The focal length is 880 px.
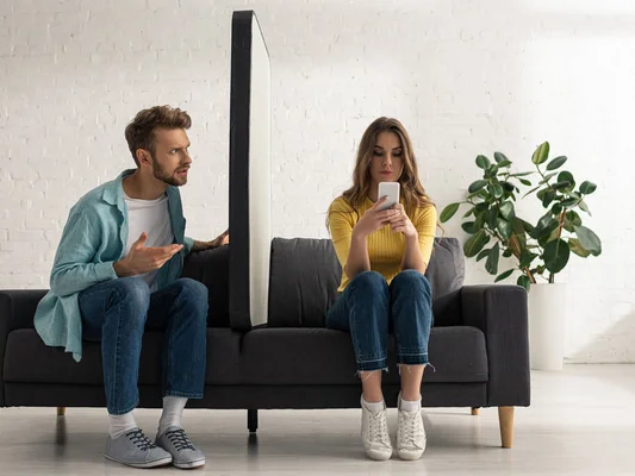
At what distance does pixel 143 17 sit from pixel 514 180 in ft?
8.40

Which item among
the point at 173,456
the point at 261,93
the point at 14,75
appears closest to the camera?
the point at 173,456

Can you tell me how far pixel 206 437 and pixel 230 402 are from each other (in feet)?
1.21

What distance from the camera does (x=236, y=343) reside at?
8.76 feet

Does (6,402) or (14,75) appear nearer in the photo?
(6,402)

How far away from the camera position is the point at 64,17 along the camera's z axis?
5.50 m

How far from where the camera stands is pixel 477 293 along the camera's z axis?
283 cm

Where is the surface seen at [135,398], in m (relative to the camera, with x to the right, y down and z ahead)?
(-0.53, 0.46, 2.52)

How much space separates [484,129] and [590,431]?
2.81 m

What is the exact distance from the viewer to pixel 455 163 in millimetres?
5539

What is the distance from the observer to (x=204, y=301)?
263 cm

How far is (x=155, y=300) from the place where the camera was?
2.69 m

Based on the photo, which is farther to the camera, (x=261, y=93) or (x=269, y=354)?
(x=261, y=93)

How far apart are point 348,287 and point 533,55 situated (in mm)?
3467

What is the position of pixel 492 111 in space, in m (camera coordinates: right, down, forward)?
(1.11, -0.80, 5.55)

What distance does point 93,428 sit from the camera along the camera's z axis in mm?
3166

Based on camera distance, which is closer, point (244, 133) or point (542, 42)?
point (244, 133)

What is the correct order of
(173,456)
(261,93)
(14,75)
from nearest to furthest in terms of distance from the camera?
(173,456) < (261,93) < (14,75)

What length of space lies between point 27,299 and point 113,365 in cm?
57

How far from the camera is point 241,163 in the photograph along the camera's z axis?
8.68 feet

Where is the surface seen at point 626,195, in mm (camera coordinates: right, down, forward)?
(1951, -267, 5561)

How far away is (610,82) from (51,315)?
4.12 m

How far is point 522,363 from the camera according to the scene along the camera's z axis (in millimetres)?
2717
